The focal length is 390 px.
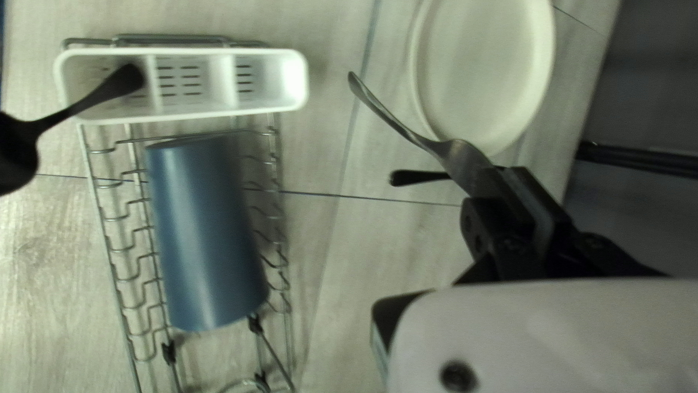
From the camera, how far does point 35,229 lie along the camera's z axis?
12.92 inches

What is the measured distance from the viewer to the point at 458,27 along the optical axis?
49.4cm

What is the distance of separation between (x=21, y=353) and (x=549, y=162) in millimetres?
729

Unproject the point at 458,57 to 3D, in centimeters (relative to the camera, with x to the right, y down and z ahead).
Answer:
(14.8, -17.7, 50.6)

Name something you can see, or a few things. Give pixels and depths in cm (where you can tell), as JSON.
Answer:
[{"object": "white caddy", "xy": [217, 111], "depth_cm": 28.5}, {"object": "blue cup", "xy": [205, 240], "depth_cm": 30.8}, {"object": "rack", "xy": [117, 254], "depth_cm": 36.5}, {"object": "spoon", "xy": [12, 153]}, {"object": "fork", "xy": [411, 135]}]

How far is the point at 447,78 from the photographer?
50.6 cm

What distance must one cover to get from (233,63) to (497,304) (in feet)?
0.873

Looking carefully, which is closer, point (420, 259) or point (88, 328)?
point (88, 328)

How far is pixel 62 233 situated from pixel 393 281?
0.385 m

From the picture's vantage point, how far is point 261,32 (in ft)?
1.246

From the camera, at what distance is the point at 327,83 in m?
0.427

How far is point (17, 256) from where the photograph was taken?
327 millimetres

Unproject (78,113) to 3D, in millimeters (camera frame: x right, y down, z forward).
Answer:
(-162, -50, 240)

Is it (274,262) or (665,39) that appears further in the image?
(665,39)

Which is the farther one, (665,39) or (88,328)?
(665,39)

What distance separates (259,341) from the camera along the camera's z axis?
1.520 ft

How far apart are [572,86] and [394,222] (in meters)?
0.389

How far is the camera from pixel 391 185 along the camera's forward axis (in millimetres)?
506
